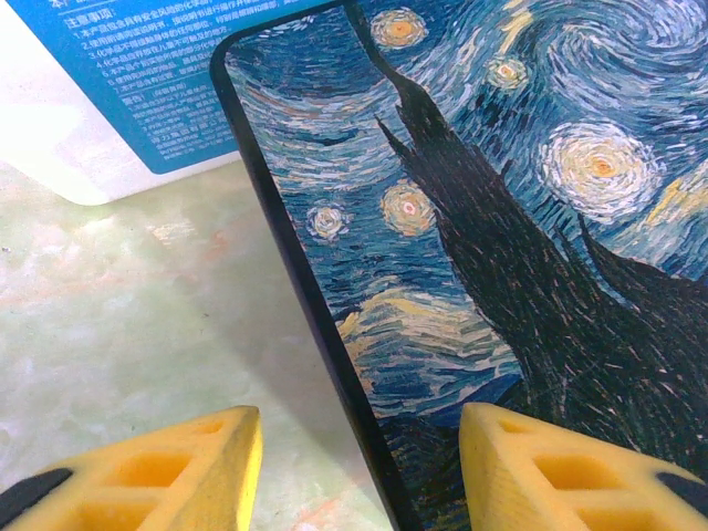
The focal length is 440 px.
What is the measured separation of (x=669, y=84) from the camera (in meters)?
0.120

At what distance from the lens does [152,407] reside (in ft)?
0.581

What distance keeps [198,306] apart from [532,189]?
14.6 cm

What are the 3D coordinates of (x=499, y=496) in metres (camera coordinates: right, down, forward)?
(0.024, 0.037, 0.070)

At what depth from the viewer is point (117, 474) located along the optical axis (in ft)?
0.216

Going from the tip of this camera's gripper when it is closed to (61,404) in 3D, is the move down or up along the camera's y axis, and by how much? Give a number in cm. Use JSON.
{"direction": "down", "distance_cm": 2.8}

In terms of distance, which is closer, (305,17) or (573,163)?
(573,163)

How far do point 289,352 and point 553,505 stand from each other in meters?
0.139

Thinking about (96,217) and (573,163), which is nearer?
(573,163)

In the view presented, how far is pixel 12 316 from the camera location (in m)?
0.192

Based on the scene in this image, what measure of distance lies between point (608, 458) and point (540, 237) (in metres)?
0.053

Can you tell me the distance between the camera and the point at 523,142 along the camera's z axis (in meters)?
0.114

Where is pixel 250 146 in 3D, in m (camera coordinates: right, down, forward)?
(-0.028, -0.032, 0.116)

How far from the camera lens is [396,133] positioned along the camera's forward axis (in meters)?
0.116

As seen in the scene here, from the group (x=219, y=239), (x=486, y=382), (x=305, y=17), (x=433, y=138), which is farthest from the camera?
(x=219, y=239)

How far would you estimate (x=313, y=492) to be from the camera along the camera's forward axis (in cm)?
16.5

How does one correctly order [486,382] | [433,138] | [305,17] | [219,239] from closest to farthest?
[486,382]
[433,138]
[305,17]
[219,239]

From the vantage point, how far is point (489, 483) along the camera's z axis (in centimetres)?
7.4

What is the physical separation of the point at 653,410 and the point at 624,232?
41mm

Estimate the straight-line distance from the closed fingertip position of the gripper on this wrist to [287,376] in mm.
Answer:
92

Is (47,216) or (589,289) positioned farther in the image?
(47,216)

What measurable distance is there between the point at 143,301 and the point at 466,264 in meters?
0.152

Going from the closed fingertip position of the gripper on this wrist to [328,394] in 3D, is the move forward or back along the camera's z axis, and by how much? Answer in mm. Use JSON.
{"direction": "forward", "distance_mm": 83}

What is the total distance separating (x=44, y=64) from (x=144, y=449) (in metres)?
0.120

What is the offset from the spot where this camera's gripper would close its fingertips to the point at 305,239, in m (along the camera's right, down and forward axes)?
(-0.013, -0.036, 0.011)

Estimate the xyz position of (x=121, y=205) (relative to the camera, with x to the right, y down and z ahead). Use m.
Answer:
(-0.113, -0.029, 0.210)

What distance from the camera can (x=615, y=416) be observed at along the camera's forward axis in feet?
0.298
